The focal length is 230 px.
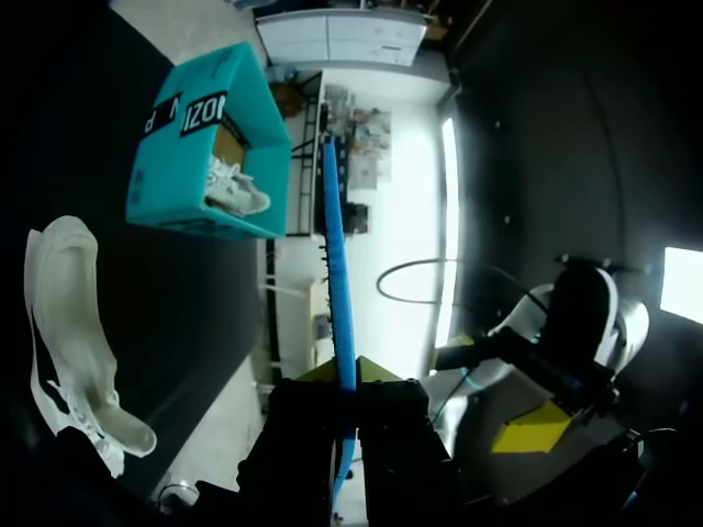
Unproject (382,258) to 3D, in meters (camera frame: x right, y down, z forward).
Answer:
(0.401, -0.155, 3.087)

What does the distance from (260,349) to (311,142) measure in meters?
2.73

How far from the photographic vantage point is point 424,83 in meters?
2.39

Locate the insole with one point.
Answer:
(335, 286)

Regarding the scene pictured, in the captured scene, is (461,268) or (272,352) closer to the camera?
(461,268)

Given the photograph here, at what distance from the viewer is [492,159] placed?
8.727ft

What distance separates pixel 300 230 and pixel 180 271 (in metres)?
2.72

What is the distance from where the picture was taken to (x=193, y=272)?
1.319 feet

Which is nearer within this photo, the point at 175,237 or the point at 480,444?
the point at 175,237

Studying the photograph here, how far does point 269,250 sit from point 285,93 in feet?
7.03

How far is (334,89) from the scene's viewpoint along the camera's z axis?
260.3 centimetres

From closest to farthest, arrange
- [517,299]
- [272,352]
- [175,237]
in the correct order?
[175,237]
[517,299]
[272,352]

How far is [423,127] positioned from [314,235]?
236.6cm

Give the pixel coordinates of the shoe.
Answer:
(66, 318)

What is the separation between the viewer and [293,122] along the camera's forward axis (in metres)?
2.83

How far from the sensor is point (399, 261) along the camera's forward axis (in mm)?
3110

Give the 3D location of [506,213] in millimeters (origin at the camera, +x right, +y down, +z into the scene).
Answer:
(2081, -766, 2570)

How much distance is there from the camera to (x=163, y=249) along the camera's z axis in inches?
11.78

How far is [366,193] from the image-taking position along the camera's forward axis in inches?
117.05
